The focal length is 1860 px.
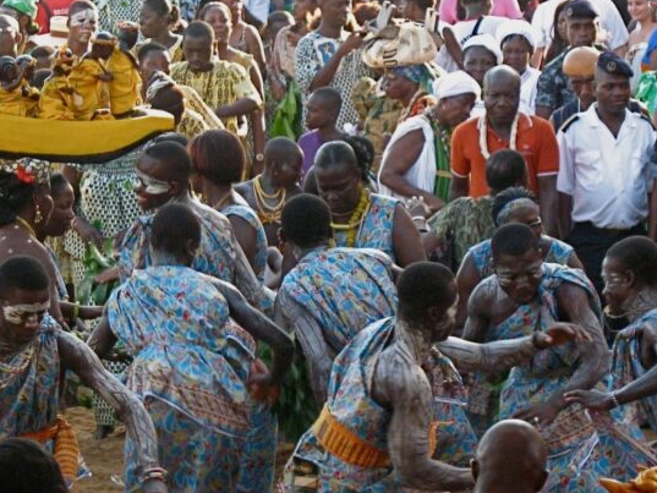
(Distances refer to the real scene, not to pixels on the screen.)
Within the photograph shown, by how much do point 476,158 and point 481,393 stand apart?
2200 mm

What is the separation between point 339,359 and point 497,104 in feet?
9.51

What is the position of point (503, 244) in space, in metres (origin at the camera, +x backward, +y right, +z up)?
(-6.34, 0.60, 0.01)

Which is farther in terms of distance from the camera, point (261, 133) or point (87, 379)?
point (261, 133)

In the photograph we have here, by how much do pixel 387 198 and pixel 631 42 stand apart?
201 inches

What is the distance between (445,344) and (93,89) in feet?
9.90

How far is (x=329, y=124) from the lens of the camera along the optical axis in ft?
29.9

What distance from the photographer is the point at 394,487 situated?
19.0ft

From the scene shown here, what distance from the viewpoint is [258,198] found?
8212mm

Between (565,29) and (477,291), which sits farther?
(565,29)

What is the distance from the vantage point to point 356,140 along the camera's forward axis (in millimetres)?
8237

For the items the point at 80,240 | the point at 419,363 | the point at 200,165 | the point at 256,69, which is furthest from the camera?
the point at 256,69

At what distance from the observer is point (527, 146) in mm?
8793

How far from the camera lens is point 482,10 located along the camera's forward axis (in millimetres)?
11531

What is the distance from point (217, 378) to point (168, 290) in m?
0.34

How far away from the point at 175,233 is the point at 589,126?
3.20 m

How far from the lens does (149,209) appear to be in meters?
7.22

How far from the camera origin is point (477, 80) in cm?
1012

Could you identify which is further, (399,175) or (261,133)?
(261,133)

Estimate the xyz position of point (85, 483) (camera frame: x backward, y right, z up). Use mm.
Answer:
(-8211, -1067, -1039)

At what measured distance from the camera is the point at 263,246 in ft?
24.4

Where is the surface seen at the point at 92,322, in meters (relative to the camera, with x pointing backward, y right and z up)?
(-7.80, -0.99, -0.32)

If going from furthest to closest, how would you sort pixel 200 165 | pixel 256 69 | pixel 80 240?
pixel 256 69 → pixel 80 240 → pixel 200 165
